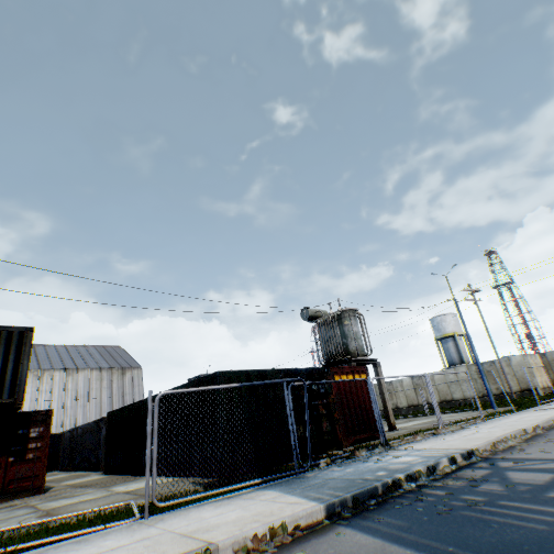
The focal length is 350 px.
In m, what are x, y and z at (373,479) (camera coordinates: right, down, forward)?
(1.87, 3.96, 7.07)

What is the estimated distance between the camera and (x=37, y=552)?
17.9 ft

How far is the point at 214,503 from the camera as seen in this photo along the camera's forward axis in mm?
7039

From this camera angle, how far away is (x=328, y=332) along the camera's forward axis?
821 inches

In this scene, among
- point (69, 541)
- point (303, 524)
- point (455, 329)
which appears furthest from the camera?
point (455, 329)

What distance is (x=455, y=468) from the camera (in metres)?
8.02

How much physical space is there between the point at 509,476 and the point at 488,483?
57 centimetres

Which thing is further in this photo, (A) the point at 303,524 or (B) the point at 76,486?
(B) the point at 76,486

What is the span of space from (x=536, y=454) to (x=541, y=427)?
5273 millimetres

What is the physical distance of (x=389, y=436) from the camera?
1565 centimetres

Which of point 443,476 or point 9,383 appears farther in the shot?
point 9,383

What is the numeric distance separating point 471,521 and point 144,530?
482 cm

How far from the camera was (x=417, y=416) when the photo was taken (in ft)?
103

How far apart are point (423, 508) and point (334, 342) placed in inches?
559

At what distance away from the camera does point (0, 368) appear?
13038mm

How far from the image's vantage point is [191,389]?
7452 mm

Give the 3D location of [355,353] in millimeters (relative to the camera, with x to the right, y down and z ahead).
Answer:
(4240, 4171, 19295)

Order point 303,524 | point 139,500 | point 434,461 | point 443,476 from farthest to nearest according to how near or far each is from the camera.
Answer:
point 139,500 → point 434,461 → point 443,476 → point 303,524

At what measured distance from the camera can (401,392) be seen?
39226 mm

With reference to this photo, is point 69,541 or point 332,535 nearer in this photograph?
point 332,535

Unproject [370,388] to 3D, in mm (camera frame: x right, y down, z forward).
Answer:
(3142, 3761, 12014)

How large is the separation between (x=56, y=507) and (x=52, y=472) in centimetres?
2603

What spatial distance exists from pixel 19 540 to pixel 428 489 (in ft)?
24.0
